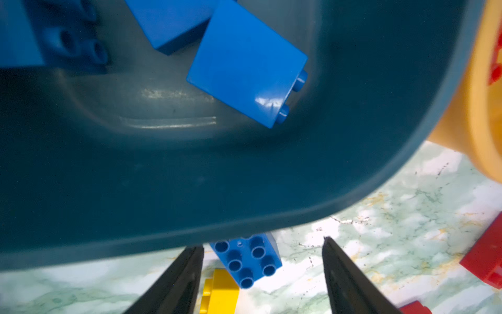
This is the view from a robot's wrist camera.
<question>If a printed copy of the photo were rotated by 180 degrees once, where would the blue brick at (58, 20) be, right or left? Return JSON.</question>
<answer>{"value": "right"}</answer>
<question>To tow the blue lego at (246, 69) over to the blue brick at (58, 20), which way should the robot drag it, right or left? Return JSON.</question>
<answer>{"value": "left"}</answer>
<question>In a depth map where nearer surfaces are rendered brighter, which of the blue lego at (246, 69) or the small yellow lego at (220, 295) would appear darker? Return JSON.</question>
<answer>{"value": "the small yellow lego"}</answer>
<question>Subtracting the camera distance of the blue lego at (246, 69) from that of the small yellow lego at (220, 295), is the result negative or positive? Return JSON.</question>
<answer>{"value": "positive"}</answer>
